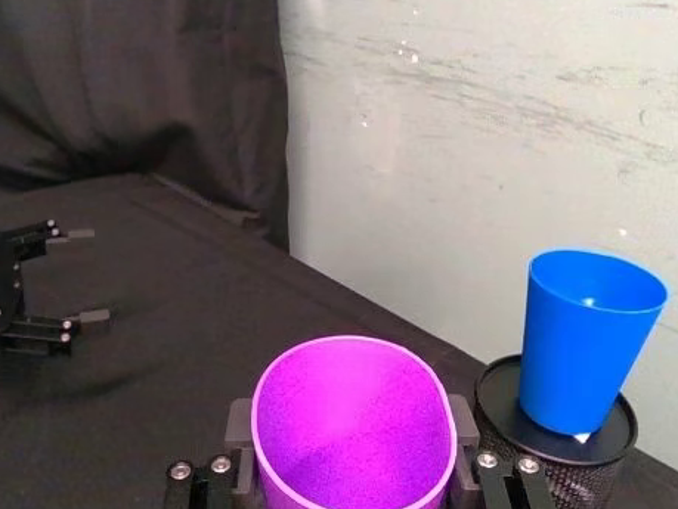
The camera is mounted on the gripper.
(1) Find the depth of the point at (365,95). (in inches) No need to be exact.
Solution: 34 inches
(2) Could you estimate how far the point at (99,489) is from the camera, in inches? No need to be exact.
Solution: 15 inches
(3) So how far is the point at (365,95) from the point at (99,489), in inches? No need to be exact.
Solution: 26 inches
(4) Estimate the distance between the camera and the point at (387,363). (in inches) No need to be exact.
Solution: 6 inches
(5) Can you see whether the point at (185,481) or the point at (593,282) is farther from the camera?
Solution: the point at (593,282)
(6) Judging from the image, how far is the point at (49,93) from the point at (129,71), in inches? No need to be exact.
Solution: 4 inches
